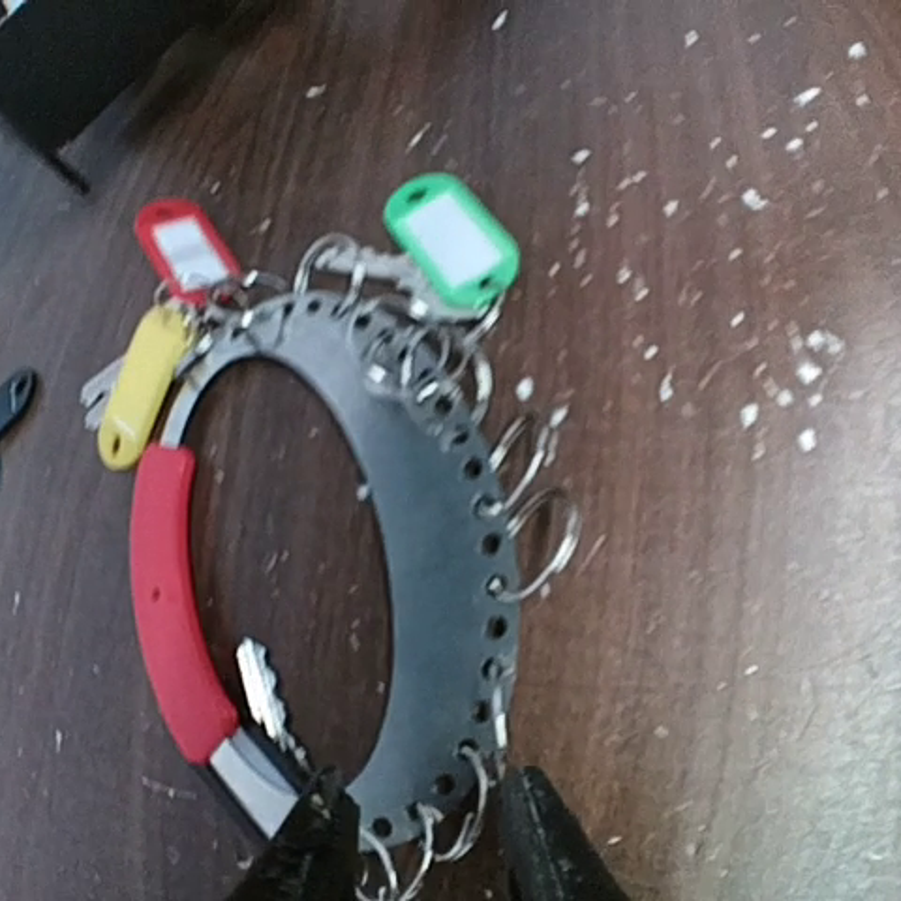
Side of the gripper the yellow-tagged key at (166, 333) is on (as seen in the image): left
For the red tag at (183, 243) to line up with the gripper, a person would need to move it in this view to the right.
